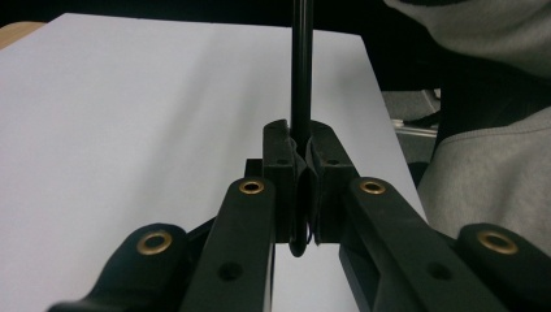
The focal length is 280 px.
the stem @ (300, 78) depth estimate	0.096 m
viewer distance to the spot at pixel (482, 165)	0.271 m
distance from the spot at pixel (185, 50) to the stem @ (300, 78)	0.356 m
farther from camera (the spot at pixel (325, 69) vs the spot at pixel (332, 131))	The spot at pixel (325, 69)
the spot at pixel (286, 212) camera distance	0.085 m
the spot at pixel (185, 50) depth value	0.400 m
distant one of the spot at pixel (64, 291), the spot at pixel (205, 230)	The spot at pixel (64, 291)
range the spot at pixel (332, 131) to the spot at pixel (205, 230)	0.058 m
